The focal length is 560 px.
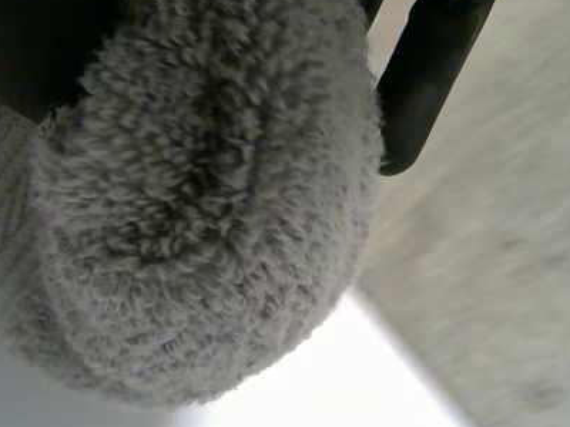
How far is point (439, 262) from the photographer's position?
600 millimetres

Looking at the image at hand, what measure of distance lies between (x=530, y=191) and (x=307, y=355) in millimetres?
328

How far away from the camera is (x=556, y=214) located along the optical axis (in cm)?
56.5

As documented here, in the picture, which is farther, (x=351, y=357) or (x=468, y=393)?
(x=468, y=393)

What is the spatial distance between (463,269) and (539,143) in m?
0.144

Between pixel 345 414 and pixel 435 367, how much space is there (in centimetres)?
27.2

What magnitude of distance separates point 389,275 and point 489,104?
20.5 centimetres

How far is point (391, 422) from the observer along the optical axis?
40.0 centimetres

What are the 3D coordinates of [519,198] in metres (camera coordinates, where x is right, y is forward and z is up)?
(0.227, 0.579, 0.016)

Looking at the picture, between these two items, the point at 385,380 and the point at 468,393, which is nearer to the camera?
the point at 385,380

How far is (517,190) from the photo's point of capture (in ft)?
1.903

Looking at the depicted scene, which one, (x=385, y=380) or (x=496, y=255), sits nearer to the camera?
(x=385, y=380)

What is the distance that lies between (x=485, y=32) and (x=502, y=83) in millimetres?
61

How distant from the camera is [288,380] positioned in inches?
12.37

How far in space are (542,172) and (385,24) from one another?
0.234 m

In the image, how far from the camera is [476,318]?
58.2cm

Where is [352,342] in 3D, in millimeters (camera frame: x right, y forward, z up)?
(52, 470, -102)

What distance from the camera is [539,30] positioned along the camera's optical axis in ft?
1.926

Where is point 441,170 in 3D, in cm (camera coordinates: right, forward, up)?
(16.2, 61.0, 4.7)

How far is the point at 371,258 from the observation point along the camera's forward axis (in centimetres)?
62.8

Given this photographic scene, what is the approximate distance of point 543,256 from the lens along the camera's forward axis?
0.565 meters
